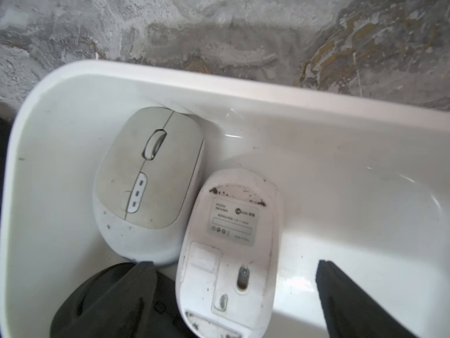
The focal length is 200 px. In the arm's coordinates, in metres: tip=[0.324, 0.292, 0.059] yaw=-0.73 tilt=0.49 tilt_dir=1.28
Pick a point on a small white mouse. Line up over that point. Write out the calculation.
Small white mouse: at (147, 181)
Spot straight below the gripper: (244, 255)
Offset right in the image: about -0.055 m
Offset up in the image: about 0.038 m
Image right, in the arm's axes = (cos(yaw), sin(yaw)) = (cos(-0.73), sin(-0.73)) = (0.745, -0.667)
Image up, in the arm's axes = (-sin(yaw), cos(yaw)) = (0.667, 0.745)
Move = offset right * image right + offset up * image up = -0.055 * (0.745, -0.667) + 0.038 * (0.667, 0.745) = (-0.016, 0.065) m
Goal = tip + move = (0.324, 0.292) + (-0.016, 0.065) = (0.308, 0.357) m
Distance to move = sqrt((-0.016)^2 + 0.065^2) = 0.067 m
Lined up before moving (within 0.02 m)? 0.067 >= 0.02, so no
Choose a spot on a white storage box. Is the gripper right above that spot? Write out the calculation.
White storage box: at (404, 185)
Spot straight below the gripper: (244, 255)
Offset right in the image: about 0.093 m
Offset up in the image: about 0.036 m
Image right, in the arm's axes = (cos(yaw), sin(yaw)) = (cos(-0.73), sin(-0.73)) = (0.745, -0.667)
Image up, in the arm's axes = (-sin(yaw), cos(yaw)) = (0.667, 0.745)
Move = offset right * image right + offset up * image up = 0.093 * (0.745, -0.667) + 0.036 * (0.667, 0.745) = (0.093, -0.035) m
Goal = tip + move = (0.324, 0.292) + (0.093, -0.035) = (0.417, 0.257) m
Distance to move = sqrt(0.093^2 + (-0.035)^2) = 0.099 m
Lined up (within 0.02 m)? 0.099 >= 0.02, so no
